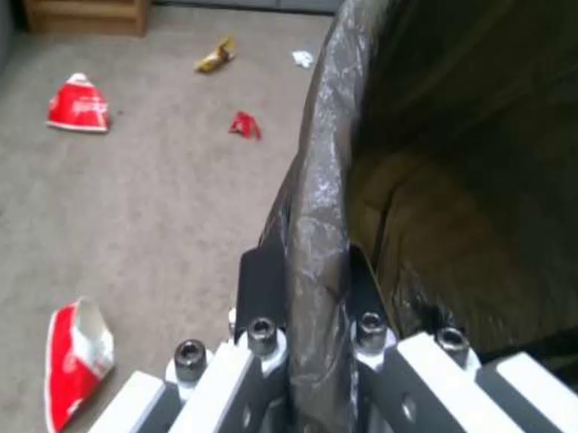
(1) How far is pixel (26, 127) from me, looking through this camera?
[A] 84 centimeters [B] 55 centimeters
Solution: A
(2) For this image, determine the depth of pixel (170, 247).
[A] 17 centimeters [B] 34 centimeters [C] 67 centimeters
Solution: C
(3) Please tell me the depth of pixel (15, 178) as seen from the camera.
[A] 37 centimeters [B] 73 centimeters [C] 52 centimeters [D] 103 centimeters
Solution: B
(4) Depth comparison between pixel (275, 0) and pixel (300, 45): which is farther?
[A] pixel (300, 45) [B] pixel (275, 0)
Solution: B
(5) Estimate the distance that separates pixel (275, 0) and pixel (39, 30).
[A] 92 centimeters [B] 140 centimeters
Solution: A
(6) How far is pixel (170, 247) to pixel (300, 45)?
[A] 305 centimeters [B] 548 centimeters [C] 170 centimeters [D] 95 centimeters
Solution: D
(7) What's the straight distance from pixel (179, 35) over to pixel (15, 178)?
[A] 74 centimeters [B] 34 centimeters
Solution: A
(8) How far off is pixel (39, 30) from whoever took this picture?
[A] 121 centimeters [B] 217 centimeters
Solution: A
